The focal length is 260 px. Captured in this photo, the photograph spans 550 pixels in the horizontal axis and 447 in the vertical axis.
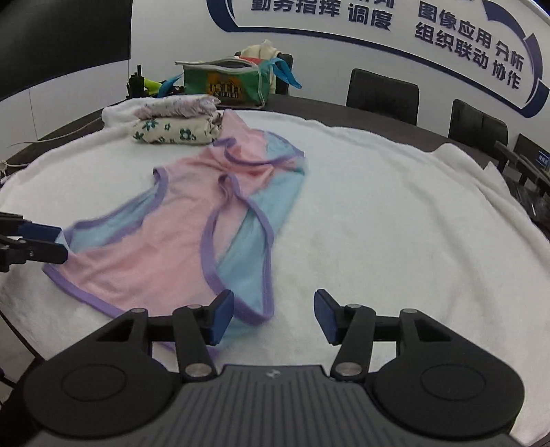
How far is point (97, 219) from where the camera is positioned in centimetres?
25.3

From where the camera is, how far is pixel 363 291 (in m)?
0.215

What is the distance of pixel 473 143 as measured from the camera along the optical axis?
3.729ft

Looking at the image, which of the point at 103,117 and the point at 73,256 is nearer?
the point at 73,256

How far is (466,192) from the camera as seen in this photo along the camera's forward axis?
0.407m

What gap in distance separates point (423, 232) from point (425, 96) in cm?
252.5

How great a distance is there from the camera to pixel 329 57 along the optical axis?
2016 millimetres

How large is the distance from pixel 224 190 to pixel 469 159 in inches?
22.49

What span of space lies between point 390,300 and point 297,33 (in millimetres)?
2643

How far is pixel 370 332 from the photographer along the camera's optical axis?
77 mm

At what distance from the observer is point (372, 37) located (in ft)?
5.813

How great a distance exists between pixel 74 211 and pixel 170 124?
243 millimetres

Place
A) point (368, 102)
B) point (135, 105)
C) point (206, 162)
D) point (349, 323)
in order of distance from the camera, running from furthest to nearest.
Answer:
point (368, 102), point (135, 105), point (206, 162), point (349, 323)

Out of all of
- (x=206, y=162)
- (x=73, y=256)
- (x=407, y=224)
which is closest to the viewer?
(x=73, y=256)

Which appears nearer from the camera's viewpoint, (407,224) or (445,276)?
(445,276)

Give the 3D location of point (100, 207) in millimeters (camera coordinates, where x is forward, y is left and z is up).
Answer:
(280, 225, 34)

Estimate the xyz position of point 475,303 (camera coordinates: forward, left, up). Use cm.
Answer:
(20.2, -21.4, -7.4)

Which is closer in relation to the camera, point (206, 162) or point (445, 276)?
point (445, 276)

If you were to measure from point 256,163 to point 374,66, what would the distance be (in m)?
2.412

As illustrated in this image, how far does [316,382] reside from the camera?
5.0cm

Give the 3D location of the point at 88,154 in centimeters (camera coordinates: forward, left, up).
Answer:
(40.9, 37.9, 16.2)

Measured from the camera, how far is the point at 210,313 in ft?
0.323

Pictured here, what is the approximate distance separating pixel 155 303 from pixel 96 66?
2.560 meters
